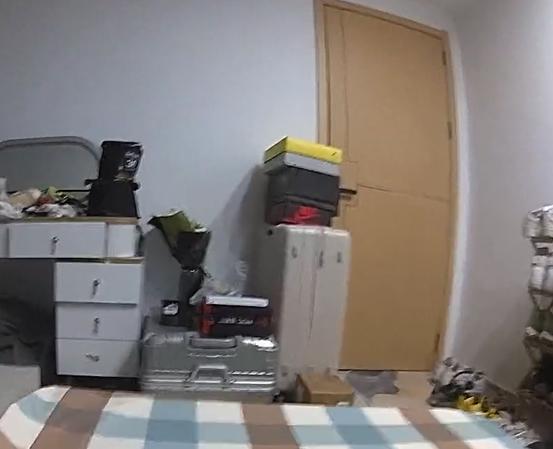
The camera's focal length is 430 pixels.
Input: i need the depth for point (428,237)
Output: 8.0 feet
Input: how much farther is point (399,167) compared to point (465,368)
Output: 1.1 feet
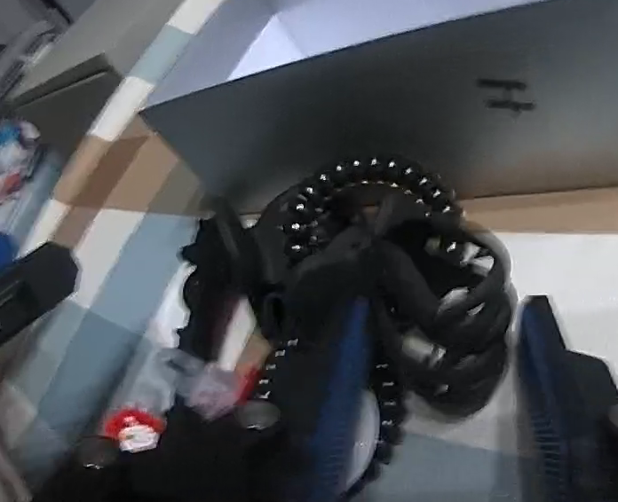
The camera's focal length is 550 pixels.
Input: i need the depth for point (547,330)
Output: 0.3 feet
Input: how much farther is point (83,6) compared to point (415,490)
Output: 8.8 feet
